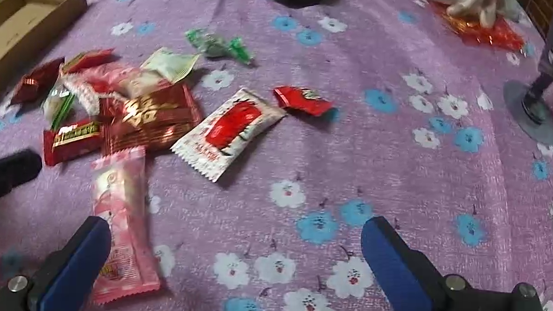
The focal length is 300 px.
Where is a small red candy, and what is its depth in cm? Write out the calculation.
Pixel: (304, 101)
Edges: (273, 94), (332, 107)
Size in the image = √((332 − 273)² + (107 − 94)²) = 60 px
True size ≈ 4.2 cm
Depth = focal length × true size ÷ size in the image = 300 × 4.2 ÷ 60 = 21.0 cm
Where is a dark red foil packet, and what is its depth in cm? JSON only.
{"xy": [152, 118], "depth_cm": 19.3}
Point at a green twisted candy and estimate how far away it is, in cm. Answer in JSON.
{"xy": [222, 45], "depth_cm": 24.3}
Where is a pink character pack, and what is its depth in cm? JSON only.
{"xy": [123, 217], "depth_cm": 15.2}
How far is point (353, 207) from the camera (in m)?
0.16
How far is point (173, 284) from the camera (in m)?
0.14
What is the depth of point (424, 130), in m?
0.19
